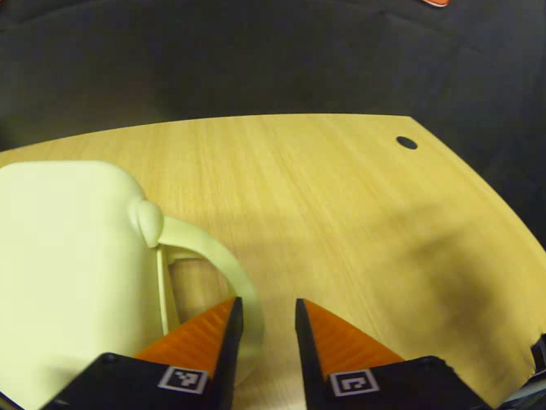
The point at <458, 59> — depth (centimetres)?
I'd estimate 38.1 centimetres.
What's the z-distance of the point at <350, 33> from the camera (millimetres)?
It's roughly 388 millimetres from the lens.
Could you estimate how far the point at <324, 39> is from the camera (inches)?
I'd estimate 15.5 inches.
